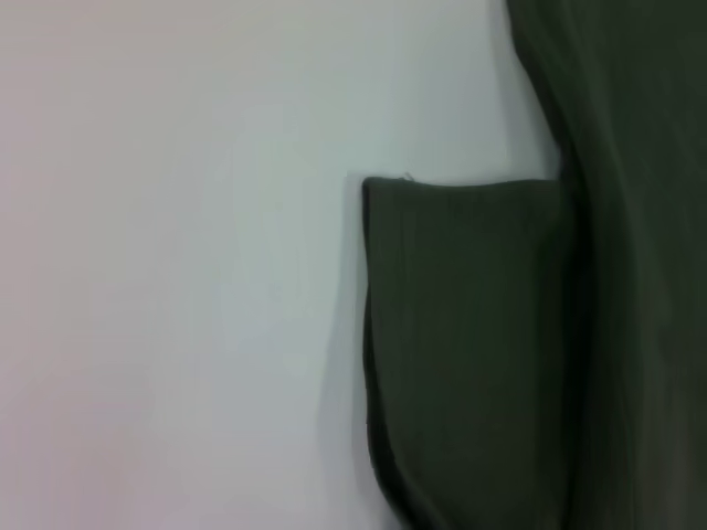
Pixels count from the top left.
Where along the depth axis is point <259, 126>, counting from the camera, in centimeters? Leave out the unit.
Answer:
21.8
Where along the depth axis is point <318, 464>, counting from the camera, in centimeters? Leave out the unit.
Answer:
19.3
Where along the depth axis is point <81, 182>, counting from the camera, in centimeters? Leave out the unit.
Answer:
19.1
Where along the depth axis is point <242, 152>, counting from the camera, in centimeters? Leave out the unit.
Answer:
21.3
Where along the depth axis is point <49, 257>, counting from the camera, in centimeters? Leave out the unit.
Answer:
18.2
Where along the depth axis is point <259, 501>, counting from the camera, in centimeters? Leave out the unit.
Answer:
18.4
